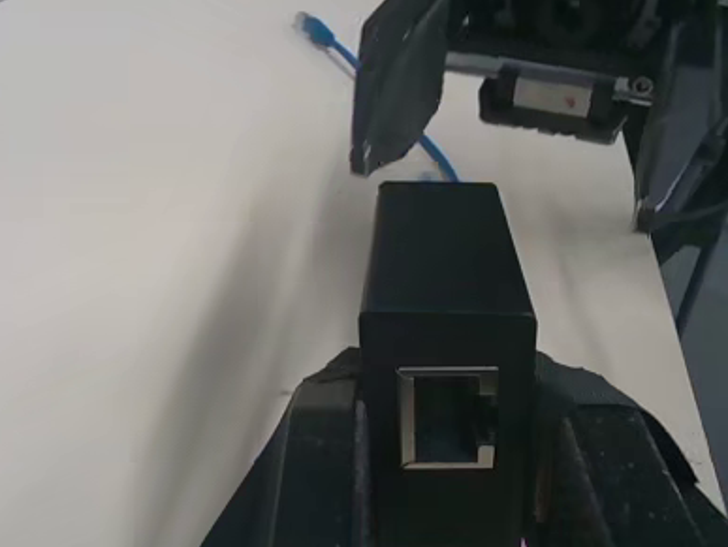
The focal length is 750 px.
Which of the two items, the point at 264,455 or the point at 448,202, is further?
the point at 448,202

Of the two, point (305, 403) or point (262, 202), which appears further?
point (262, 202)

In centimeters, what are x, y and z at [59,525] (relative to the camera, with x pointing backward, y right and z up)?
(-19.0, -7.9, -6.5)

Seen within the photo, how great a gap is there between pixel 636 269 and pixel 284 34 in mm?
278

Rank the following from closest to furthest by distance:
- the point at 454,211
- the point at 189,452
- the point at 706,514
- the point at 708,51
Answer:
1. the point at 706,514
2. the point at 454,211
3. the point at 708,51
4. the point at 189,452

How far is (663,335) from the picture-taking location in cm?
34.3

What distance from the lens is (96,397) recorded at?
0.740ft

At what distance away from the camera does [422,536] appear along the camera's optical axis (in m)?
0.085

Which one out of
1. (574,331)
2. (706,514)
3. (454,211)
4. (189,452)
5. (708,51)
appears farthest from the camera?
(574,331)

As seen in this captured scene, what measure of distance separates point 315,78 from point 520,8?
0.300 meters

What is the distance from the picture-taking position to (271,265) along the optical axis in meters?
0.303

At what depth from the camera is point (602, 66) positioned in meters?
0.177

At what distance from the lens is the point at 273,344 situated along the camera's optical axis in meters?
0.267

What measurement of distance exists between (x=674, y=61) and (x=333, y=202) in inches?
8.38

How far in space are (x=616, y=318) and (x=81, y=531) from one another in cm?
24.9

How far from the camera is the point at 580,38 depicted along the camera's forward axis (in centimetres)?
17.5

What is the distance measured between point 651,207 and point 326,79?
34.9 cm

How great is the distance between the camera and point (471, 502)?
0.271ft

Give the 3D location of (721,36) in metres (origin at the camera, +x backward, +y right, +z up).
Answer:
(-0.160, 0.077, 0.051)

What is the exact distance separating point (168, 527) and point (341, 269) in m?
0.143

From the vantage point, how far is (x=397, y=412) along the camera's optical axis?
0.081 meters

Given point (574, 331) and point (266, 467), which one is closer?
point (266, 467)

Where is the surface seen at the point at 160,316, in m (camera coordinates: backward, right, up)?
(-0.262, -0.071, -0.015)
